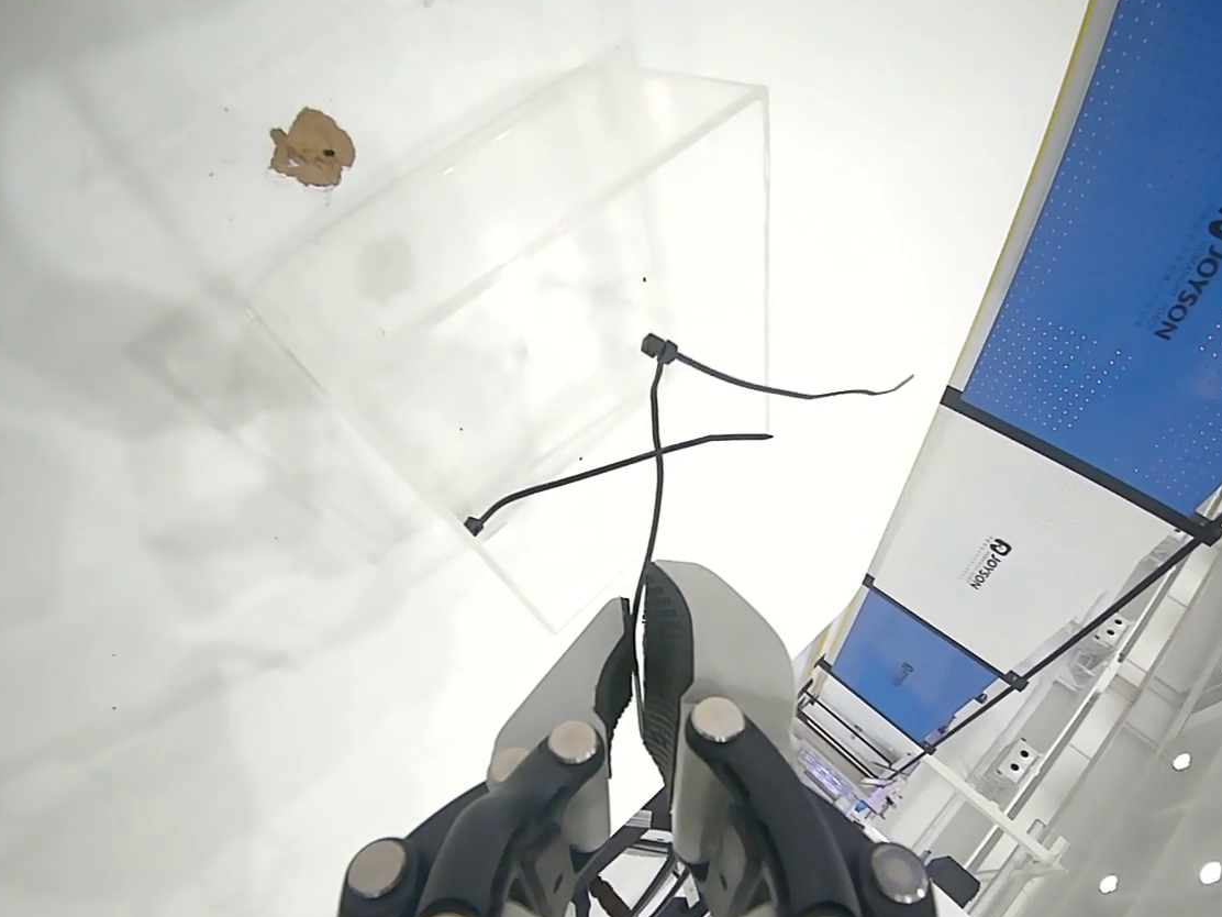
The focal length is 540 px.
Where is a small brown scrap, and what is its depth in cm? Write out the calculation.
Location: (310, 147)
Opposite edges: (297, 180), (326, 115)
Size in pixels = sqrt((326 - 297)^2 + (180 - 115)^2) = 71 px
True size ≈ 1.3 cm
Distance = focal length * true size / size in pixels = 540 * 1.3 / 71 = 9.9 cm
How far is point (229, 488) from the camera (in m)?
0.118
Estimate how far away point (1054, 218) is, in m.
1.445
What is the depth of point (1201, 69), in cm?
94.8
